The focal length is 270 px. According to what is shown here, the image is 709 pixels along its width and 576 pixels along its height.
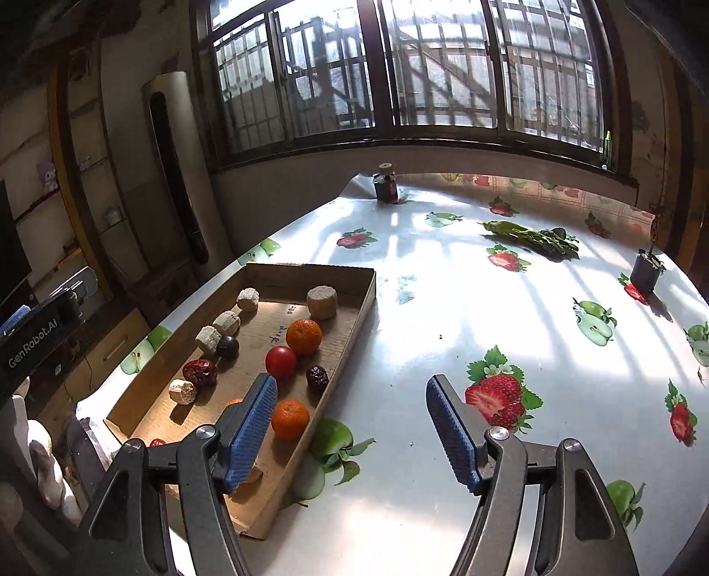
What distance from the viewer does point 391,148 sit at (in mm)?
1178

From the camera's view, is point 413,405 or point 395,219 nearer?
point 413,405

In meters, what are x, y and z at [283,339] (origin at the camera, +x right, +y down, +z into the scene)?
(-0.073, 0.037, 0.293)

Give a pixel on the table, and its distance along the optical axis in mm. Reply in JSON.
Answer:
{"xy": [443, 310], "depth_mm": 303}

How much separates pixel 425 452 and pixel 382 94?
155.8 centimetres

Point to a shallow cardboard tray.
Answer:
(354, 305)

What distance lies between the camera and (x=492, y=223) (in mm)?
431

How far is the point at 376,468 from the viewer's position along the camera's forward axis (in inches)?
6.84

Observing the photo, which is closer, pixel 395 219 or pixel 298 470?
pixel 298 470

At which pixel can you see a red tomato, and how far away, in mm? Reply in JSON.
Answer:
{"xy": [281, 363], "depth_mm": 238}

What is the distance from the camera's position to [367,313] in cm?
30.3

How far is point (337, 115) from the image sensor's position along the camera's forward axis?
1.311m

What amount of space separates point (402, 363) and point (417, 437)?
3.10 inches

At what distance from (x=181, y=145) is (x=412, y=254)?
180.6cm

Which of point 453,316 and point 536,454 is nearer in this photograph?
point 536,454

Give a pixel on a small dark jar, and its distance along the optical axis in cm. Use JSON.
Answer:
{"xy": [385, 184], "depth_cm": 63.2}

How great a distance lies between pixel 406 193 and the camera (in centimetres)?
67.4

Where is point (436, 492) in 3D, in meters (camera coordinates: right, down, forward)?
(0.060, 0.131, 0.151)

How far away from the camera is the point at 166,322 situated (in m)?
0.320

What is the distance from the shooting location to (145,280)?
1259 millimetres

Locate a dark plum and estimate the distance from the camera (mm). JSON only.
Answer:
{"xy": [227, 347], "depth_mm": 272}

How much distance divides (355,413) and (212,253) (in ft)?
6.335
